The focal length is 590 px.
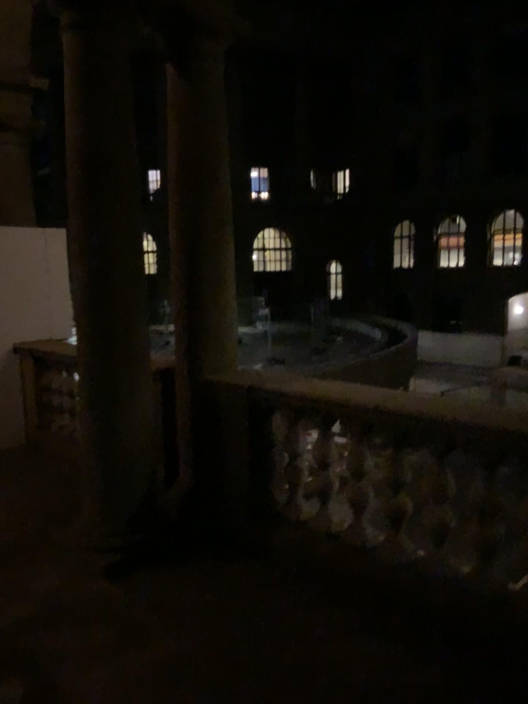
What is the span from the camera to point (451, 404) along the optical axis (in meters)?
2.54

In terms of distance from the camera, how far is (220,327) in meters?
3.69

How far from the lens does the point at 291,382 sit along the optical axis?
3248 mm

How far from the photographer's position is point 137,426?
11.0ft

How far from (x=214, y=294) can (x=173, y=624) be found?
186 cm

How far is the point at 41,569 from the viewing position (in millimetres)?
3230

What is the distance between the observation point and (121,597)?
2938 mm

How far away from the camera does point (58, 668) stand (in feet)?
7.96

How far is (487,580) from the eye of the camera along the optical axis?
8.36ft

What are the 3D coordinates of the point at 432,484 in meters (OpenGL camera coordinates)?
(0.77, -0.64, -2.70)

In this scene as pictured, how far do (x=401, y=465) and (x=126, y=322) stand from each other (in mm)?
1609

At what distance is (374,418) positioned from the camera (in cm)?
279

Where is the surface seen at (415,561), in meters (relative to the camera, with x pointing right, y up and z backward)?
(0.72, -1.02, -2.78)

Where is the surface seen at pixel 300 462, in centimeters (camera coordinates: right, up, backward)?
(20, -65, -324)
